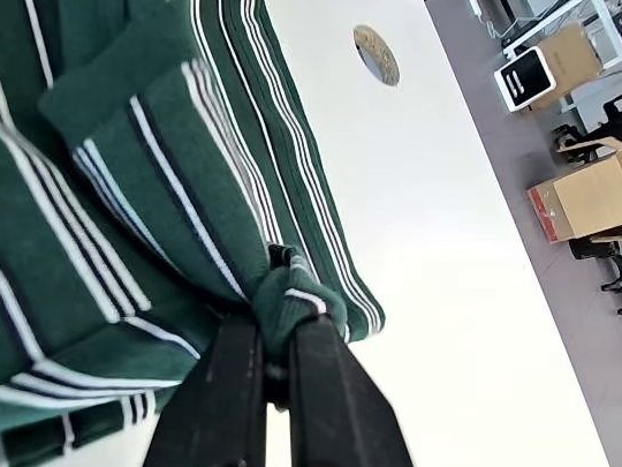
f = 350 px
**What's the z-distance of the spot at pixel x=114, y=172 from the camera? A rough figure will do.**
11 cm

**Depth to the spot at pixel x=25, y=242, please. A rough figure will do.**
9 cm

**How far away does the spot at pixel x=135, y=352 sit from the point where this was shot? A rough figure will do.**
10 cm

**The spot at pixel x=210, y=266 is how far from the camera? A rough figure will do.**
10 cm

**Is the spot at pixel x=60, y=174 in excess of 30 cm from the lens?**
no

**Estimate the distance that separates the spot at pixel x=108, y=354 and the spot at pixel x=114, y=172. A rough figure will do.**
6 cm

